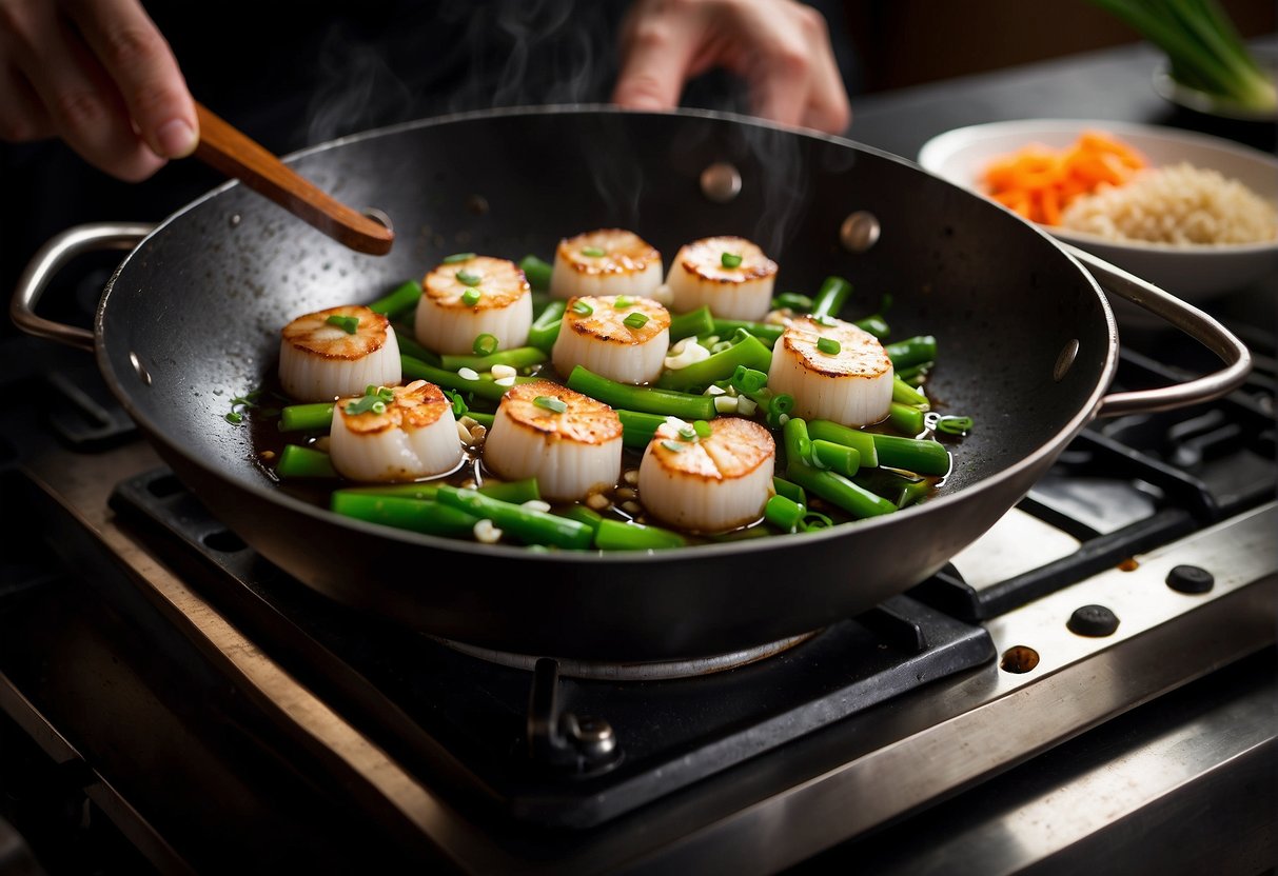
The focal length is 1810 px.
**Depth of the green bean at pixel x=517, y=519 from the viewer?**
The distance from the camera to the green bean at pixel x=517, y=519 comes out to 23.9 inches.

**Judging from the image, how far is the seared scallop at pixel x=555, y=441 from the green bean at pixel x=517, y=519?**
The distance separating the seared scallop at pixel x=555, y=441 and the green bean at pixel x=517, y=519 is roughly 1.6 inches.

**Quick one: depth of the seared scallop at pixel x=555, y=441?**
The seared scallop at pixel x=555, y=441 is at a depth of 25.1 inches.

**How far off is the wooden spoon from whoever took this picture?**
The camera is separated from the wooden spoon by 27.8 inches.

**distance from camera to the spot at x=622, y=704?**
The camera sees the spot at x=622, y=704 at a depth of 23.4 inches.

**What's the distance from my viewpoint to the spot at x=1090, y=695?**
The spot at x=1090, y=695 has a depth from the camera of 24.4 inches.

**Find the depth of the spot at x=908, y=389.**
The distance between the lens and the spot at x=908, y=389 is 28.6 inches.

